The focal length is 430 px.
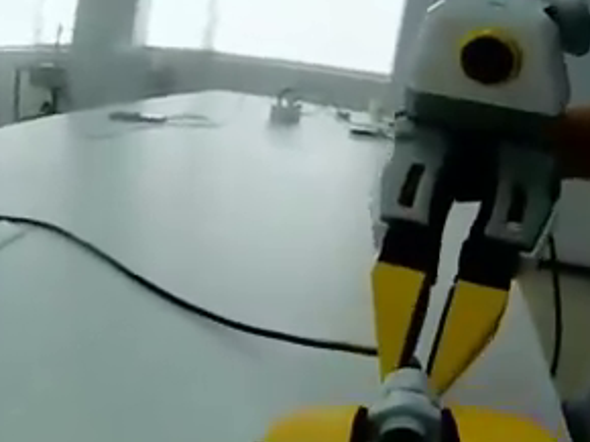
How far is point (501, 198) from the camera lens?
0.17 m

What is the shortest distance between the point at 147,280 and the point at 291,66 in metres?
2.18

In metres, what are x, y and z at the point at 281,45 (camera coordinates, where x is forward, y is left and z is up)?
(2.376, 0.113, 1.009)

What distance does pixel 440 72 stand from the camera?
174mm

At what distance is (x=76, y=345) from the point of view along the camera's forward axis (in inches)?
11.62

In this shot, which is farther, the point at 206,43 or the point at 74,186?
the point at 206,43

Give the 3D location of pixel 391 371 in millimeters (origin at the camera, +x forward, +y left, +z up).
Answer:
(138, -31, -52)

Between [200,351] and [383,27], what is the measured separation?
87.65 inches

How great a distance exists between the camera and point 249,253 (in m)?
0.47

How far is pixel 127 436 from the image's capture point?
0.23m

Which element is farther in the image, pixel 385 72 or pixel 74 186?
pixel 385 72

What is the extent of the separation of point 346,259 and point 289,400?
0.761ft

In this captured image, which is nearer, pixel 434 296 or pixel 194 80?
pixel 434 296

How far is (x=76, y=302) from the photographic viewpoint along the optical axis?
1.137ft

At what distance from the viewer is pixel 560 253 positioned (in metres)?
2.16

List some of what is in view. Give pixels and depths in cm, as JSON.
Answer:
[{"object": "gland", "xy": [401, 410], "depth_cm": 10.9}]

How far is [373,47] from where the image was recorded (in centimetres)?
220.1

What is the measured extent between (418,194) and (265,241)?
0.34m
